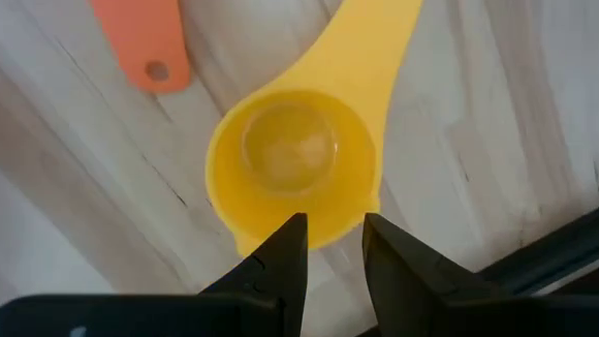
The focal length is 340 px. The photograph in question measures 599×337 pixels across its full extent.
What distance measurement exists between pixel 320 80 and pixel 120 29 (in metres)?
0.094

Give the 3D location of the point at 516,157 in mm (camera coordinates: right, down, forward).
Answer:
(138, -7, 210)

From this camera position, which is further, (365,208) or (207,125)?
(207,125)

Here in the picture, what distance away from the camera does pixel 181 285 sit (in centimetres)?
20.5

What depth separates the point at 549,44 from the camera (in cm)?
18.9

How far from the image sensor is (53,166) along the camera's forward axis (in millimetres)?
172

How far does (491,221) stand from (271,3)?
7.61 inches

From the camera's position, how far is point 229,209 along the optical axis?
0.487 feet

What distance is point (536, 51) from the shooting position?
0.189m

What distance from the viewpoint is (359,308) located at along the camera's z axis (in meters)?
0.230

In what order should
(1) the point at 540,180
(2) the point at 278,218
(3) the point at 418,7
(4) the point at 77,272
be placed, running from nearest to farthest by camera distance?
(3) the point at 418,7 → (2) the point at 278,218 → (4) the point at 77,272 → (1) the point at 540,180

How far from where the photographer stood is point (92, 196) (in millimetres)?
180

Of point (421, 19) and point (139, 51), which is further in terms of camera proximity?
point (421, 19)

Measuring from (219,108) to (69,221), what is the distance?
4.07 inches

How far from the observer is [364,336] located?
23.6 cm

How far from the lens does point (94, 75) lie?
0.530 feet

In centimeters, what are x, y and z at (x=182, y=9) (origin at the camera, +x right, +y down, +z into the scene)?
(-5.5, -7.5, 15.9)

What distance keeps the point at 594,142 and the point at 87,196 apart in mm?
309

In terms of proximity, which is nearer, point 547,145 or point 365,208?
point 365,208

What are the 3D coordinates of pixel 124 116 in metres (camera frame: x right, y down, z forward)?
(-0.088, -0.026, 0.169)

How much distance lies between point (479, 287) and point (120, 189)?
17.7cm

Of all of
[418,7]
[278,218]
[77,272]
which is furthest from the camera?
[77,272]

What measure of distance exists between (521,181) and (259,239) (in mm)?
177
